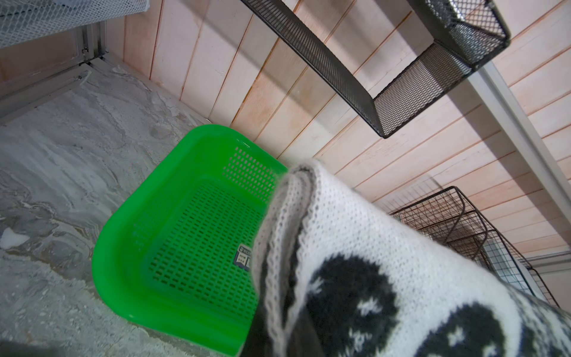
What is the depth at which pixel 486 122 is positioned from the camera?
0.369 meters

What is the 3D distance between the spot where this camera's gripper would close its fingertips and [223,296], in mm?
243

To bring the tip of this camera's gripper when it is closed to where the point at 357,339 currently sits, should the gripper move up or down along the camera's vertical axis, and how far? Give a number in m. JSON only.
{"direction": "down", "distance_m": 0.026}

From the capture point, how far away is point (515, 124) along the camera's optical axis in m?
0.325

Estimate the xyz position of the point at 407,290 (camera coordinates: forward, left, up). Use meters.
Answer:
(0.116, -0.074, -0.059)

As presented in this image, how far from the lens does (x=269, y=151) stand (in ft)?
1.638

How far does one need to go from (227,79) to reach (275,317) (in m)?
0.420

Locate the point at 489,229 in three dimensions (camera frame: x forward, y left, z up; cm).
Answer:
(47.3, -49.7, -10.5)

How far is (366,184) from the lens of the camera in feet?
1.706

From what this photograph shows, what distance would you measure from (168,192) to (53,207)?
130mm

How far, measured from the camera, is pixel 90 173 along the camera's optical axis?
27.8cm

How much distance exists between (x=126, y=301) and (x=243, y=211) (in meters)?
0.223

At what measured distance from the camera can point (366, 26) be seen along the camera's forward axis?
0.309 meters

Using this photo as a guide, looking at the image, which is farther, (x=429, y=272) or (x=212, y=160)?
(x=212, y=160)

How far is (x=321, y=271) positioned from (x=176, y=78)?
18.49 inches

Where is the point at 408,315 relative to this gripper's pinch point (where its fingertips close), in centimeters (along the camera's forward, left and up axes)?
(2.3, -7.5, -2.3)

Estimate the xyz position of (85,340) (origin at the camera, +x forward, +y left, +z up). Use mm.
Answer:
(209, 205, -155)

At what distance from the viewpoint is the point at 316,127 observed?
1.431 feet

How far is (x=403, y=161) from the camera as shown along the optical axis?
1.496ft

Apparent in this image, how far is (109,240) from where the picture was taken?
18.2 cm

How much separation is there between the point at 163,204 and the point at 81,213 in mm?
99

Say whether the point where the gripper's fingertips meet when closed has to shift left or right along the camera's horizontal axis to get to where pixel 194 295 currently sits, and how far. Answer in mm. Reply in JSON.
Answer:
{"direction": "left", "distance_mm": 119}

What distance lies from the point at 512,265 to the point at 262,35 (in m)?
0.675
